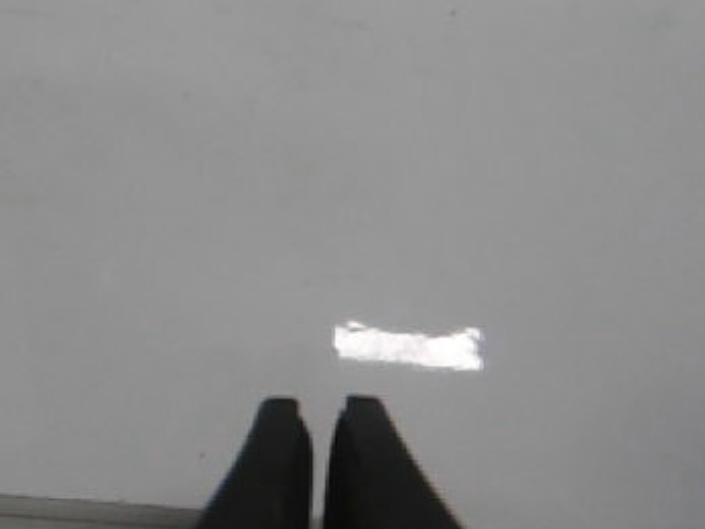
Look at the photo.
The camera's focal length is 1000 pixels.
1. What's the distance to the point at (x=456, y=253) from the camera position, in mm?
155 mm
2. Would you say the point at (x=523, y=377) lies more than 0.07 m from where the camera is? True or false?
true
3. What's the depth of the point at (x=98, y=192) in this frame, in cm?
15.3 cm
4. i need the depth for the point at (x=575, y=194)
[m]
0.157 m
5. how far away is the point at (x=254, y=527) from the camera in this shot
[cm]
8.5 cm
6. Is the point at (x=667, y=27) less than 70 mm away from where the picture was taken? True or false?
false
